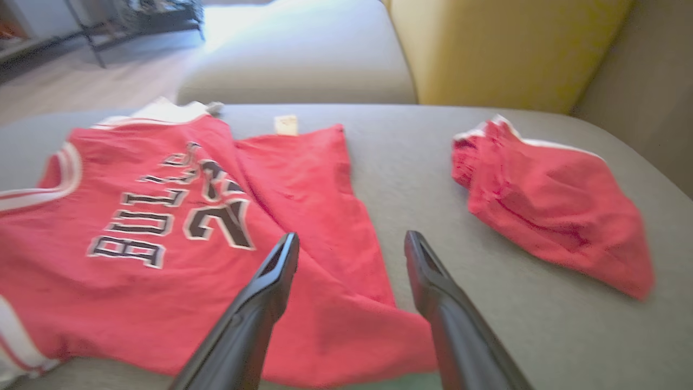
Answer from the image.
- Give the 3D distance separating the spot at pixel (596, 108) and the spot at pixel (436, 316). Give it in cm.
- 66.8 centimeters
- Find the distance between the spot at pixel (547, 47) and the spot at pixel (206, 98). Give it in cm.
- 68.0 centimeters
- At what distance from the camera does the spot at pixel (547, 47) appear in cm?
- 45.9 centimeters
- Between the spot at pixel (436, 316) and the spot at pixel (596, 108), which is nearer the lens?
- the spot at pixel (436, 316)
- i need the depth for the spot at pixel (206, 98)
Give it in cm.
- 58.3 centimeters
- From where this photo was taken, how far away is the spot at pixel (458, 118) in cm?
- 39.3 centimeters
- Tell me if the spot at pixel (117, 239) is beyond 40 centimeters from the camera. Yes or no?
- no
- In the actual world, the spot at pixel (117, 239) is how far from the spot at pixel (458, 118) in cm?
- 43.1 centimeters
